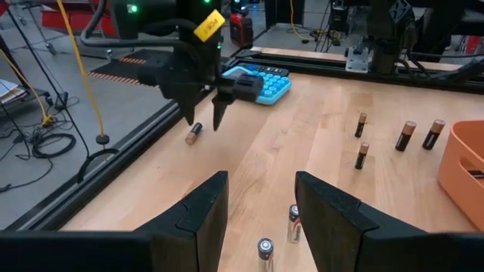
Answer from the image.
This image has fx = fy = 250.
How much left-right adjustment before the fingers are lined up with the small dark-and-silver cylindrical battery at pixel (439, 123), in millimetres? Something like 279 mm to the right.
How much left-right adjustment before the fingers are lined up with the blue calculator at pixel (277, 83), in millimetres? Something like 62 mm to the right.
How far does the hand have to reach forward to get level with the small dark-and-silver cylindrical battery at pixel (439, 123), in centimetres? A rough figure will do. Around 25 cm to go.
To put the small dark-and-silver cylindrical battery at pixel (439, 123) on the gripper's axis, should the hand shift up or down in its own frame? It's down.
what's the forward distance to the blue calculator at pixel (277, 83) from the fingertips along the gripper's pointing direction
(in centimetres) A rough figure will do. Approx. 44 cm.
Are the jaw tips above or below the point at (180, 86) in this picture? The jaw tips appear below the point at (180, 86) in the picture.
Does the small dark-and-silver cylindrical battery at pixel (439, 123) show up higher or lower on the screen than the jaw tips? In the photo, the small dark-and-silver cylindrical battery at pixel (439, 123) appears higher than the jaw tips.
